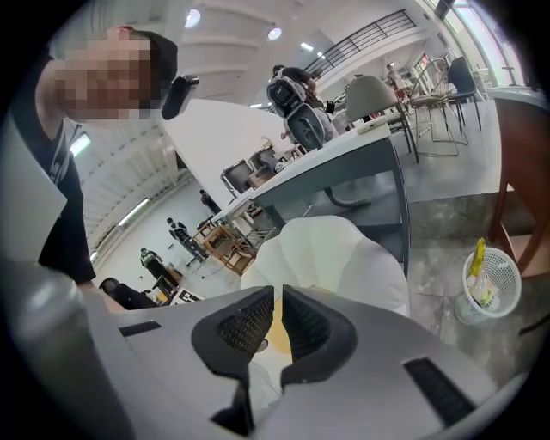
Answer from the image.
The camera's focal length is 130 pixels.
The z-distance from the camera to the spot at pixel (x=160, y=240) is 365 cm.
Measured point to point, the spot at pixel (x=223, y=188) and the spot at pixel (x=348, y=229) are 261 cm apart.
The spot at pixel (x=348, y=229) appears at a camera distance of 50 cm.
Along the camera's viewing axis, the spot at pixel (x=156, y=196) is 366 cm out.
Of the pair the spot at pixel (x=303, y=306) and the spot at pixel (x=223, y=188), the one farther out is the spot at pixel (x=223, y=188).
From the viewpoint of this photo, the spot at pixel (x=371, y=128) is 25 cm away.
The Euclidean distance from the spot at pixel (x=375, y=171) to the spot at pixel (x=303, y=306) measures 41 cm.
